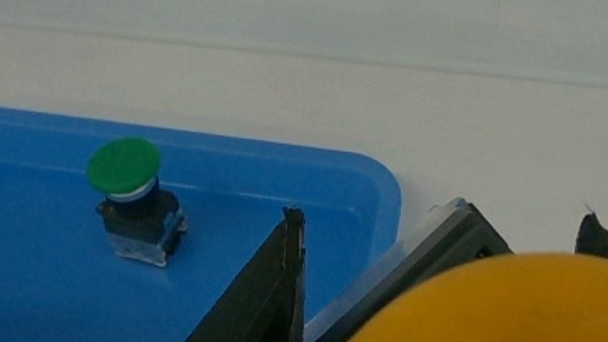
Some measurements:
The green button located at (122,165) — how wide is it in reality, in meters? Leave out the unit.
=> 0.037
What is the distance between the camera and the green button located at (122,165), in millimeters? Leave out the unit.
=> 355
